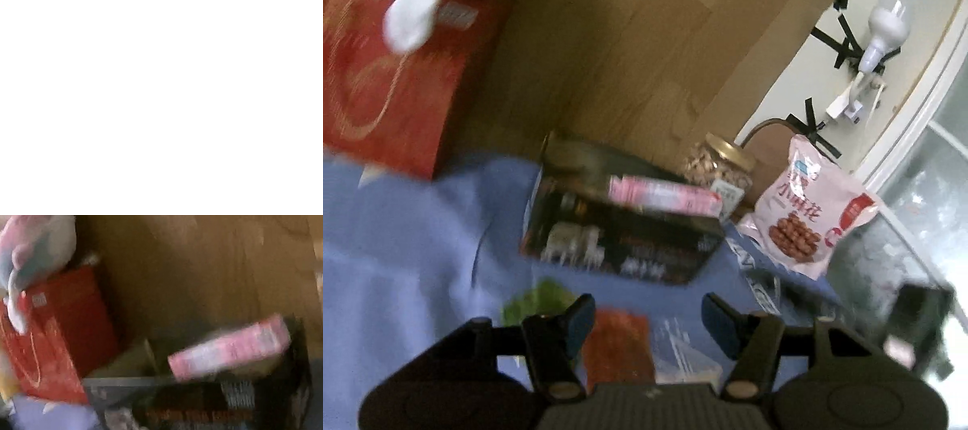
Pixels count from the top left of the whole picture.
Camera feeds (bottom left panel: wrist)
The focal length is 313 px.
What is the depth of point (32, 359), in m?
0.461
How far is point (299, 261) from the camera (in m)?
0.361
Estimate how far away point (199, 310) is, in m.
0.450
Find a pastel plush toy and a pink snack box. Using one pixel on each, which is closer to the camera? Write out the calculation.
Pastel plush toy: at (35, 240), depth ≈ 36.1 cm
Pink snack box: at (231, 347), depth ≈ 24.2 cm
Depths: 24.2 < 36.1
Answer: pink snack box
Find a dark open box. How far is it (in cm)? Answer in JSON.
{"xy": [215, 403], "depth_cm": 22.9}
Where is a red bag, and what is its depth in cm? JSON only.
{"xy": [60, 336], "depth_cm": 40.4}
